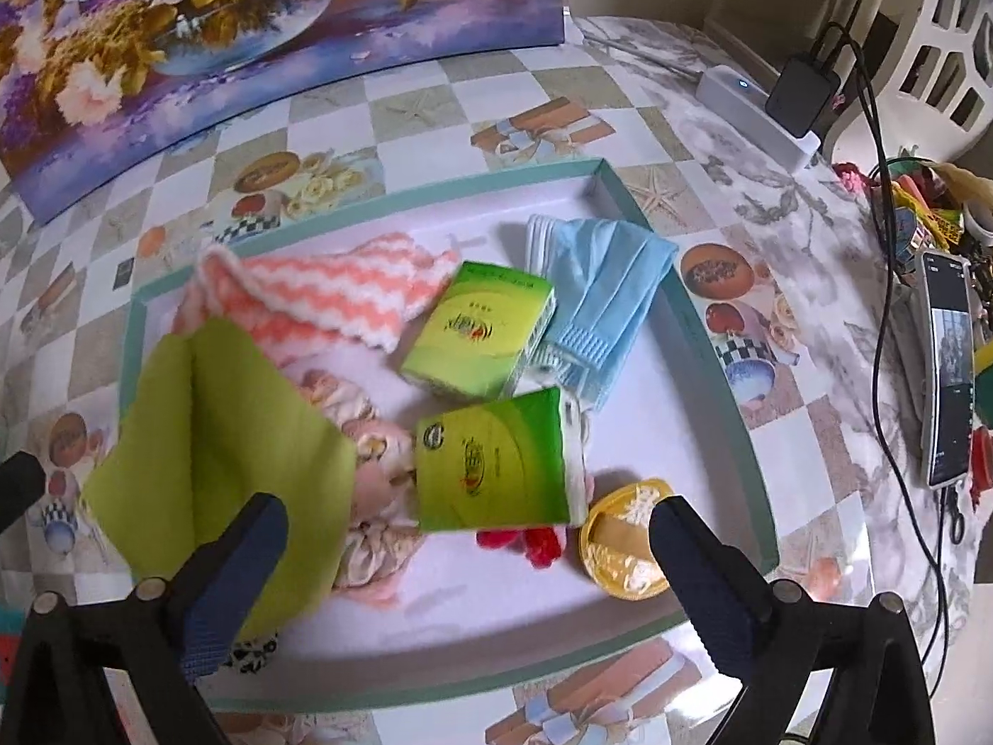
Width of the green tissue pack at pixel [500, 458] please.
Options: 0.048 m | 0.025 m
0.048 m
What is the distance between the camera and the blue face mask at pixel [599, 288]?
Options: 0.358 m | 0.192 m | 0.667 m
0.192 m
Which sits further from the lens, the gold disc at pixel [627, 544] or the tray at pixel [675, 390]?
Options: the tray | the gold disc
the tray
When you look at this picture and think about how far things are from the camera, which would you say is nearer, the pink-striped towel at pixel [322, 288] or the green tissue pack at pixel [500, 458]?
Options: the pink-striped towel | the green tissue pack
the green tissue pack
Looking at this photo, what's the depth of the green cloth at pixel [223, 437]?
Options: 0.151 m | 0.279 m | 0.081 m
0.151 m
